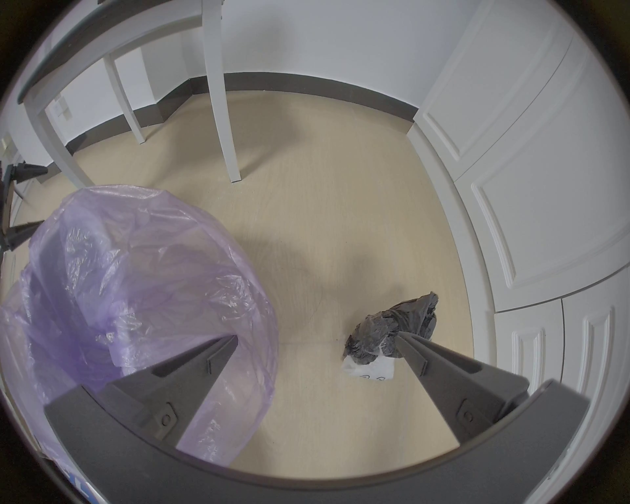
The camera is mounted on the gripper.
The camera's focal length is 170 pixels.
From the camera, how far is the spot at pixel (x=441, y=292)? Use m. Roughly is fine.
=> 0.37
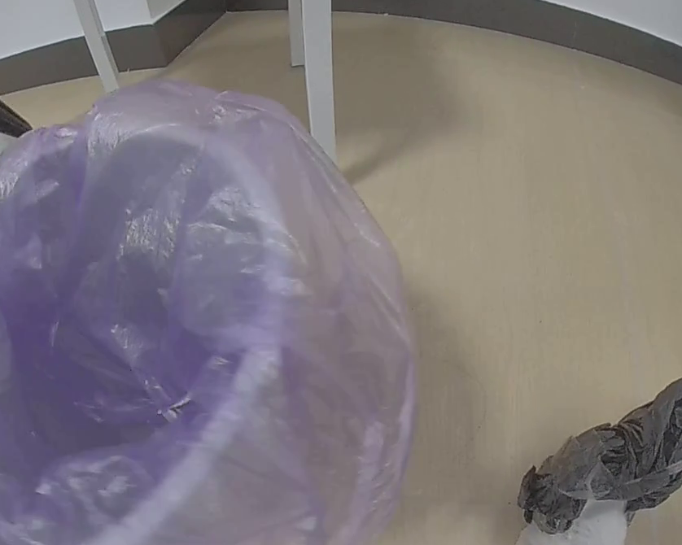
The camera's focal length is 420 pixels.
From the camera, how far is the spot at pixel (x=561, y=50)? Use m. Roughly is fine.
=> 0.88
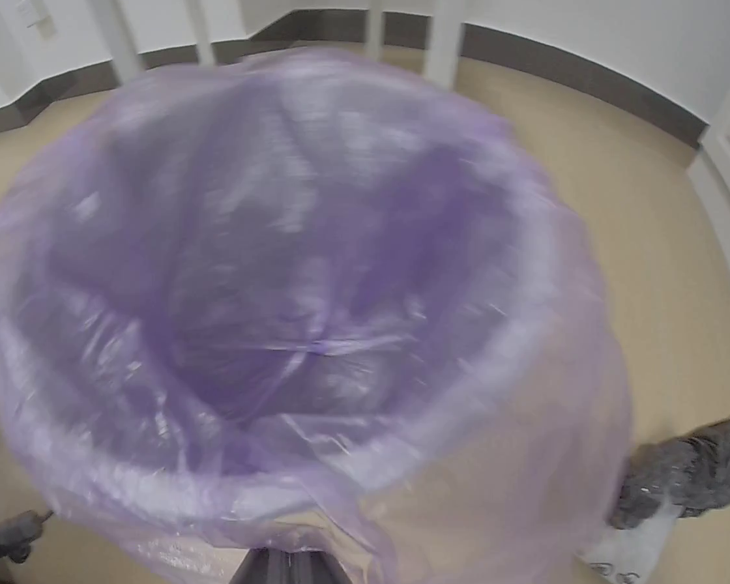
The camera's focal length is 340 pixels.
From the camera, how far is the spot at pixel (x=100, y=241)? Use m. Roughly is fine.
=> 0.14
